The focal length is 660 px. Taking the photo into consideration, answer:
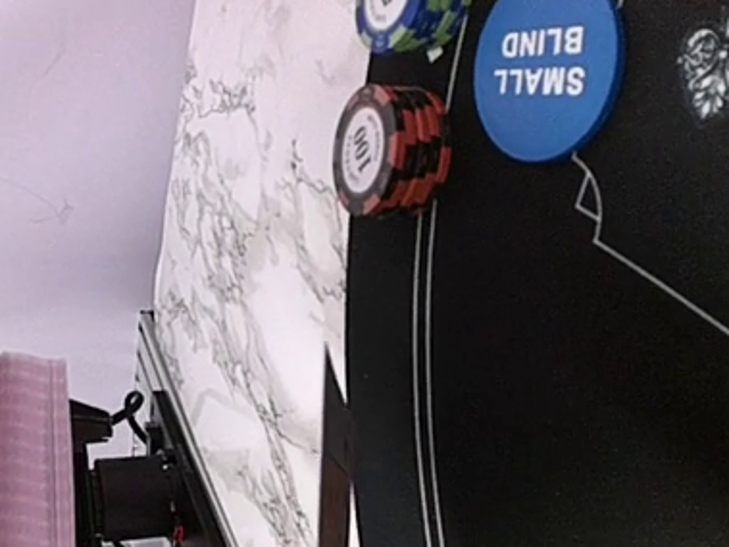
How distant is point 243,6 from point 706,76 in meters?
0.311

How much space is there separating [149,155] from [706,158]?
0.531m

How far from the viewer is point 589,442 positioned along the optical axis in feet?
0.446

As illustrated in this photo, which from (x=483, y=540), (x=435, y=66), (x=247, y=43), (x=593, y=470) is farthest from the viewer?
(x=247, y=43)

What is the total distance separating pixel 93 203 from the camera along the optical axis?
567 mm

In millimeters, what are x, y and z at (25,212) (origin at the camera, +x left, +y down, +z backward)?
(302, -60, -541)

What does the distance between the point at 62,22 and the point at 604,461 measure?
0.525m

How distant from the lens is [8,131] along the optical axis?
50.5 cm

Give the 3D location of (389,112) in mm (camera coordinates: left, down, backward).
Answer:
(-7, -45, -182)

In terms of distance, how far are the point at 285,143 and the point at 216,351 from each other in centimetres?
15.2

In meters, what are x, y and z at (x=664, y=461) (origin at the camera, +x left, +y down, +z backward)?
(-0.060, 0.035, -0.118)

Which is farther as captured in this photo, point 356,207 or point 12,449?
point 356,207

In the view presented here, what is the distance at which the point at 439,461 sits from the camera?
184 millimetres

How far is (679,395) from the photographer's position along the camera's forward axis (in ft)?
0.383

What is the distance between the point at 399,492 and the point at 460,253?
0.258ft

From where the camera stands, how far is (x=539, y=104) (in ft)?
0.489

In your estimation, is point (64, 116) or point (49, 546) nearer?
point (49, 546)

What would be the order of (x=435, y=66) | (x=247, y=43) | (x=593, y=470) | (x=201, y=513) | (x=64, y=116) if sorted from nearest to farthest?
(x=593, y=470), (x=435, y=66), (x=247, y=43), (x=201, y=513), (x=64, y=116)

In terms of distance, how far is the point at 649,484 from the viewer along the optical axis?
0.121 meters

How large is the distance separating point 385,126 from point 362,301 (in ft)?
0.226

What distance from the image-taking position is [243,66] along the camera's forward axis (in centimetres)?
36.0

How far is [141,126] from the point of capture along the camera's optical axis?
55.6cm

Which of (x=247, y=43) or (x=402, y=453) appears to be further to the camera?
(x=247, y=43)
